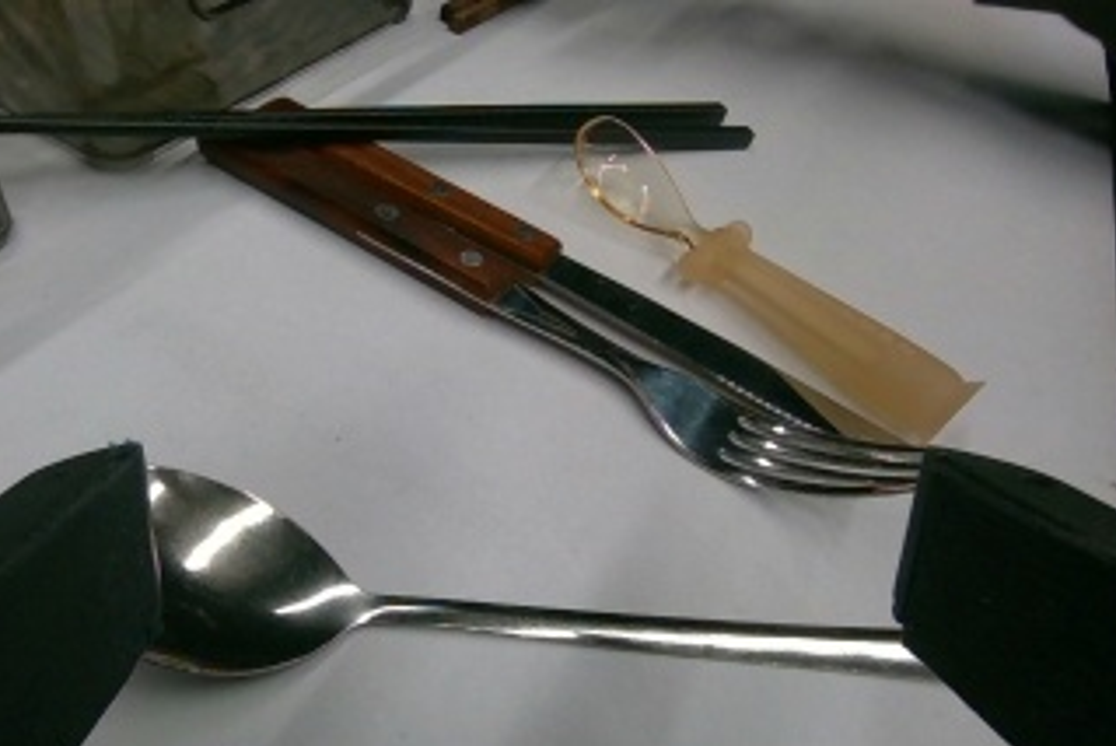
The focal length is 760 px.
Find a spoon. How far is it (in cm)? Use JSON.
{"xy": [886, 376], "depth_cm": 18.4}
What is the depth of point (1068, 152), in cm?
30.5
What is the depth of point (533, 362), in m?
0.187
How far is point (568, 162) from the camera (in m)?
0.244
